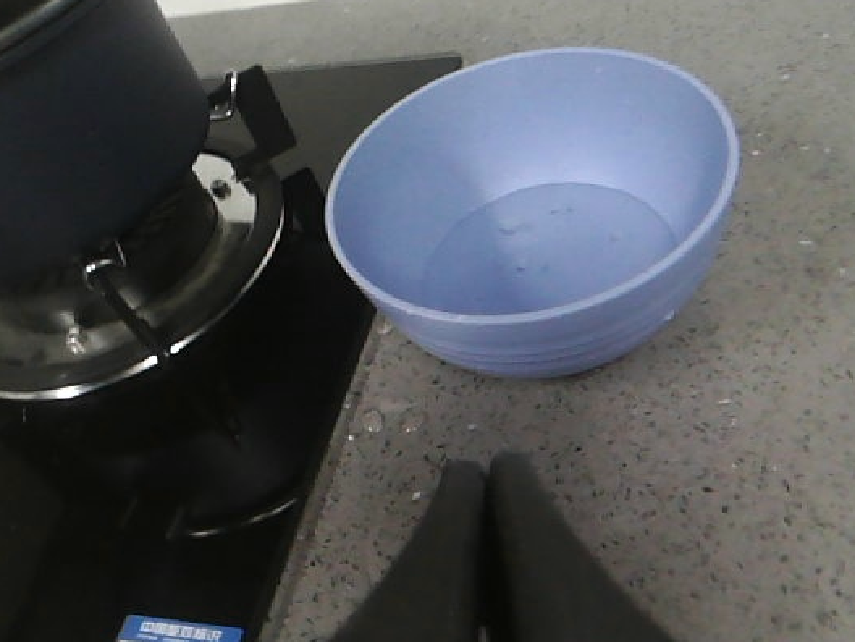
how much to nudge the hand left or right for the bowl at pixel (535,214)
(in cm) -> right 2.2
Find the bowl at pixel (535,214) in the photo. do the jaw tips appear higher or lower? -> lower
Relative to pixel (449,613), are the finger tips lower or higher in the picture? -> higher
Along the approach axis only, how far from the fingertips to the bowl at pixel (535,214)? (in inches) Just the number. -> 9.9
